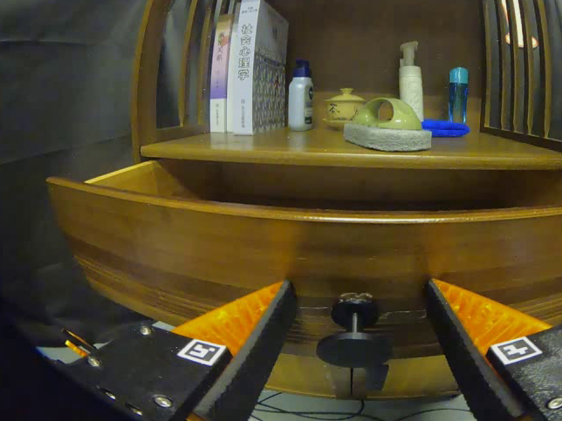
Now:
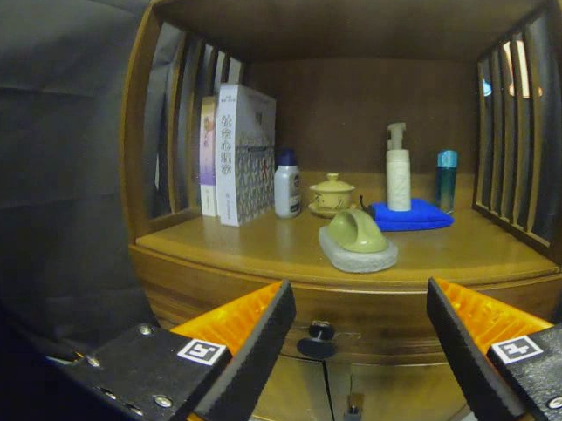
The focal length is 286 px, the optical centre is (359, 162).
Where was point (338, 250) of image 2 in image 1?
[373, 129]
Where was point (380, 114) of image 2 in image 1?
[391, 42]
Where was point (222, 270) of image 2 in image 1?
[237, 159]
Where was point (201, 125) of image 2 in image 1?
[215, 40]
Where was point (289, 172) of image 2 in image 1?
[304, 83]
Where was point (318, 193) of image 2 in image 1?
[333, 104]
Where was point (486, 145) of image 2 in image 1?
[492, 72]
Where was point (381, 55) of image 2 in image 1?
out of view
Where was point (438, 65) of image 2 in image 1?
[445, 1]
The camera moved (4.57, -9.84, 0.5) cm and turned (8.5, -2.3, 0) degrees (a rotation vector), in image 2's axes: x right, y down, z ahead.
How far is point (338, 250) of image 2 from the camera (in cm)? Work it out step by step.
In image 1: (373, 129)
Lens distortion: too large to triangulate
Depth by eye ≈ 29.4 cm
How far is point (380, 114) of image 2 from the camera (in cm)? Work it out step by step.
In image 1: (391, 42)
Lens distortion: too large to triangulate
Depth by eye ≈ 60.2 cm
